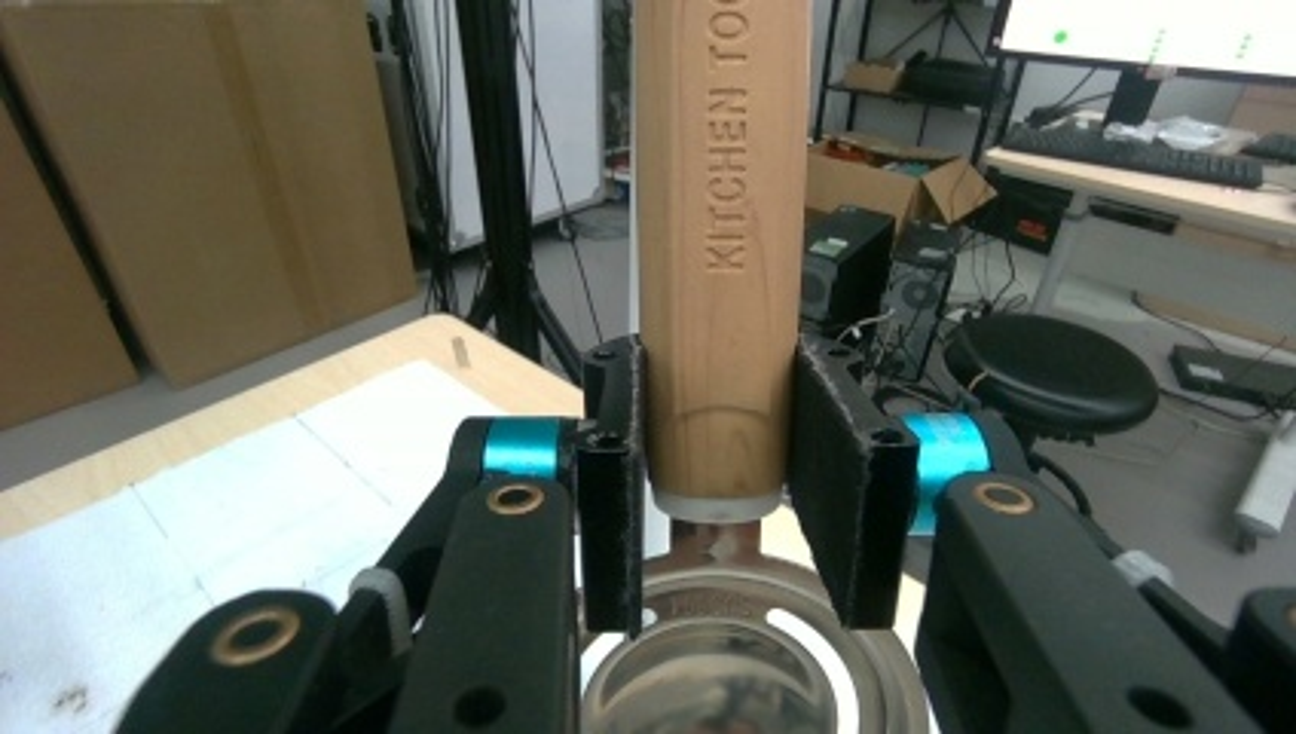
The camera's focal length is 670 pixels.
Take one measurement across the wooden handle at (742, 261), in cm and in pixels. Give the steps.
Real size: about 2.3 cm
Endpoints: (640, 261), (799, 261)
Apparent size = 799 - 640 = 159 px
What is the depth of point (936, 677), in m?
0.07
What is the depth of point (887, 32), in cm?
284.7
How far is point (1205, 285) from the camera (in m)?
1.47
